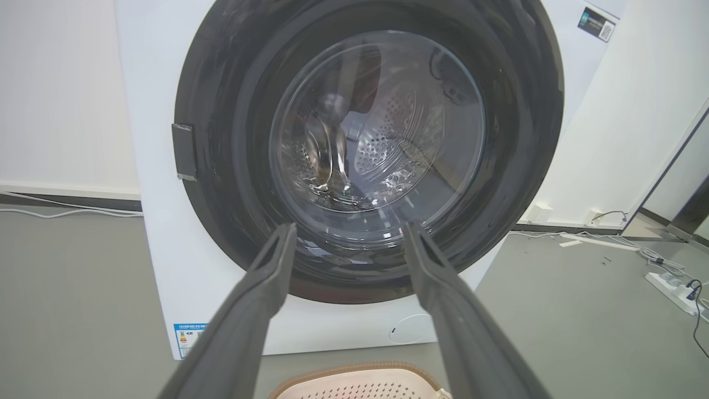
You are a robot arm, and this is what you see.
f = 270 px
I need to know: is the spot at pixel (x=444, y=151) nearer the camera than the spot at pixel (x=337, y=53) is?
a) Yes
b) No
b
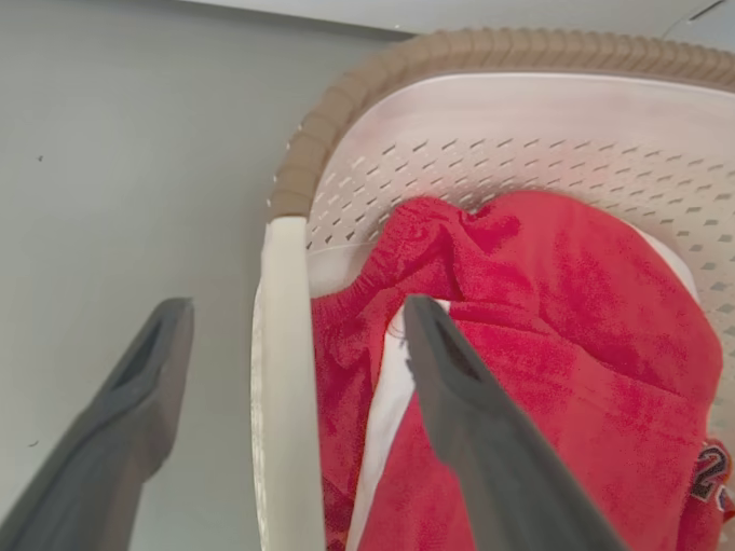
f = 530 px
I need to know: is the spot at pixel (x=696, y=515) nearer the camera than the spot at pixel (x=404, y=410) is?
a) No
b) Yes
a
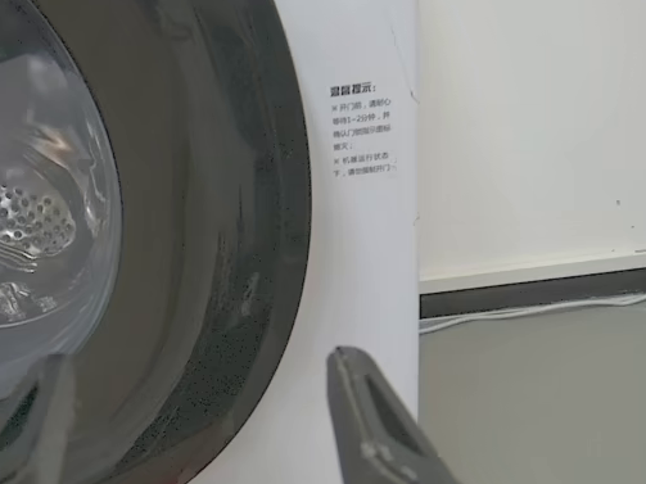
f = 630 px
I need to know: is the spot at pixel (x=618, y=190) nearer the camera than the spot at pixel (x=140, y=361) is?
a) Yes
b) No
b
